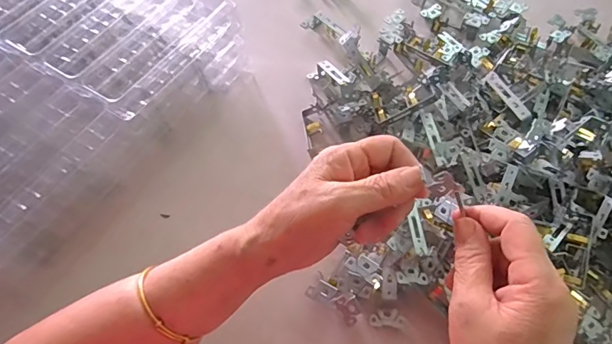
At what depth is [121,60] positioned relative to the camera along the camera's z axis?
46.9 cm

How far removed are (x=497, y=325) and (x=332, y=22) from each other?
459 millimetres

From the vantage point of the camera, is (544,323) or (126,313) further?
(126,313)

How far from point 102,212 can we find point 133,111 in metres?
0.108

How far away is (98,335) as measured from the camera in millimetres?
314

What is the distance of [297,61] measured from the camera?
57.4 centimetres

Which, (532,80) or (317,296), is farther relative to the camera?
(532,80)

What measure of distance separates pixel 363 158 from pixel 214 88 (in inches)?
10.45

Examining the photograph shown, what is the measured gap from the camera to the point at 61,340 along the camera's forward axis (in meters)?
0.320

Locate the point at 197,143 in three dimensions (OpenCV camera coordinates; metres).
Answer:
(-0.124, -0.033, 0.519)

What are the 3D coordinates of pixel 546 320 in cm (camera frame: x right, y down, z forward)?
(13.3, 8.2, 22.7)

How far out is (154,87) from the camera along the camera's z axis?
1.456 feet

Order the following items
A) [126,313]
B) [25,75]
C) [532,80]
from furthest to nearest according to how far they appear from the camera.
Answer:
1. [532,80]
2. [25,75]
3. [126,313]

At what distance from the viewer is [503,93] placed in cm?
48.8

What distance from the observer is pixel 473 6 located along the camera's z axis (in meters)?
0.589

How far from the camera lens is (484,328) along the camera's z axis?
23.9 centimetres

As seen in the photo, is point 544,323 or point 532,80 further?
point 532,80

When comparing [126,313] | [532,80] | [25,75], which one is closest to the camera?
[126,313]

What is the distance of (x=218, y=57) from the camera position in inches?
19.72

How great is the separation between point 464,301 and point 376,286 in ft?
0.516

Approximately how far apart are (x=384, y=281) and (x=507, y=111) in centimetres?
24.7

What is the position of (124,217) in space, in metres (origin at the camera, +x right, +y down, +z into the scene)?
(-0.187, 0.047, 0.474)

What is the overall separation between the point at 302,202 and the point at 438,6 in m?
0.420
